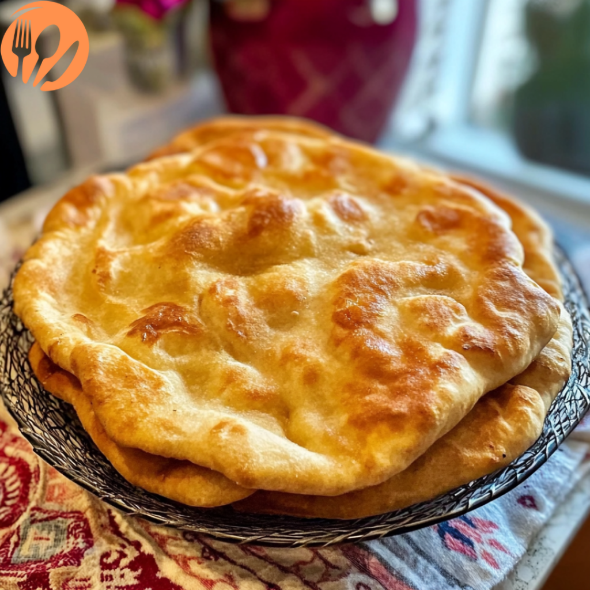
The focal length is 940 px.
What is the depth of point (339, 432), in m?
0.393
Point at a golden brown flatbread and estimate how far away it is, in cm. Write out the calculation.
Location: (283, 308)
Opposite edges: (14, 291), (555, 320)
Apparent size = √((555 - 14)² + (320 - 291)²) = 542 px
Actual size ≈ 25.0 cm
Depth = focal length · actual size / apparent size = 940 · 25.0 / 542 = 43.4 cm
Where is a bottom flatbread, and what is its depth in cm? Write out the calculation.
Location: (456, 448)
Opposite edges: (238, 510), (568, 373)
Apparent size = √((568 - 238)² + (510 - 373)²) = 357 px
Actual size ≈ 15.2 cm
Depth = focal length · actual size / apparent size = 940 · 15.2 / 357 = 40.0 cm
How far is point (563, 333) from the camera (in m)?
0.444
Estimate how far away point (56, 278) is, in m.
0.453
